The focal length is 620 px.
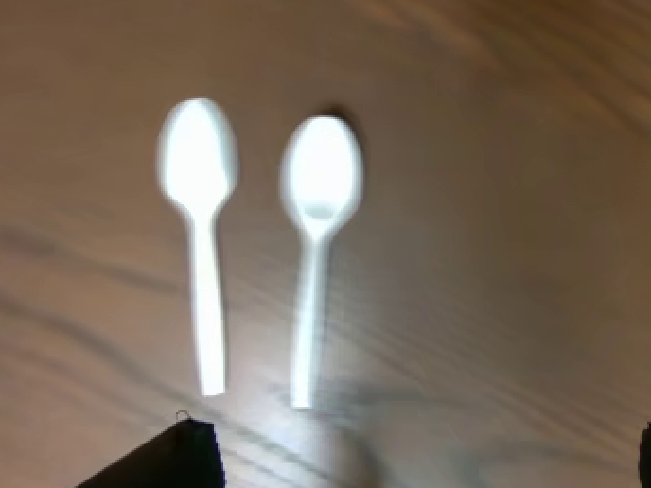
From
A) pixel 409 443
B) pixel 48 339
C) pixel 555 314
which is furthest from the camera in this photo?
pixel 48 339

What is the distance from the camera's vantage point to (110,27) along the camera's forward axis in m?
0.361

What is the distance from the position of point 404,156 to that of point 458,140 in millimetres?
32

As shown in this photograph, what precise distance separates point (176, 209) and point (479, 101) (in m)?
0.183

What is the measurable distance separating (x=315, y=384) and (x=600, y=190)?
0.659 ft

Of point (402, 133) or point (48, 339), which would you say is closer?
point (402, 133)

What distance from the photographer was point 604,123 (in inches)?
12.83

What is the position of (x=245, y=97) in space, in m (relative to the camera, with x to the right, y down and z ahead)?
(-0.044, -0.082, 0.355)

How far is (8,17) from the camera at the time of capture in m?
0.369

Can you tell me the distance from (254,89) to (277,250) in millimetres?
91

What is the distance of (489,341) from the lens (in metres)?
0.350

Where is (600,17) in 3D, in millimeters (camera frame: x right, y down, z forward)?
(152, -126, 320)

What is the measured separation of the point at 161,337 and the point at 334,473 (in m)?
0.130

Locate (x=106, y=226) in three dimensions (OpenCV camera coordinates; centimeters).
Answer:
(-12.3, -1.0, 37.6)

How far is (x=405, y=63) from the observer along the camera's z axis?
0.339m

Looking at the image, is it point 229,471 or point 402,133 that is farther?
point 229,471

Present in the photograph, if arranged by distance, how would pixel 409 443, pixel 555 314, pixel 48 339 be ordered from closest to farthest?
pixel 555 314, pixel 409 443, pixel 48 339

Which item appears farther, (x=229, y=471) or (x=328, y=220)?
(x=229, y=471)

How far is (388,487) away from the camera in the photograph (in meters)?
0.370

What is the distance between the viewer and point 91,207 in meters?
0.375

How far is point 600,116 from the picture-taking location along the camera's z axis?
32.6 centimetres

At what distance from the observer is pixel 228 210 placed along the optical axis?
0.364 metres

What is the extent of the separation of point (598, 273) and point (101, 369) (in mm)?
297
